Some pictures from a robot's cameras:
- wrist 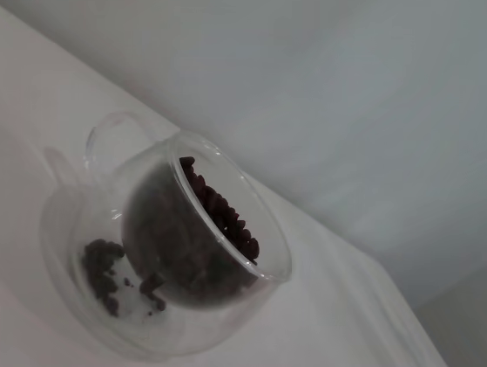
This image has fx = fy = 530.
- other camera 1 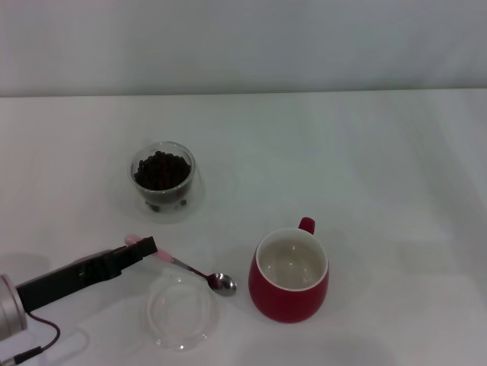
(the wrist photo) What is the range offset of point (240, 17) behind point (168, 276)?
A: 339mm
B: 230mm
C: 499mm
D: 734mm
B: 230mm
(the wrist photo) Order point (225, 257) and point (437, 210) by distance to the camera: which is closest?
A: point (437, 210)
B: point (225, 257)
B: point (225, 257)
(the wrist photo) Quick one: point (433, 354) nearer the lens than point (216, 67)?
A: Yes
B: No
B: No
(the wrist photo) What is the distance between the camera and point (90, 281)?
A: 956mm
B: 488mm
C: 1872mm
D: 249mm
D: 249mm
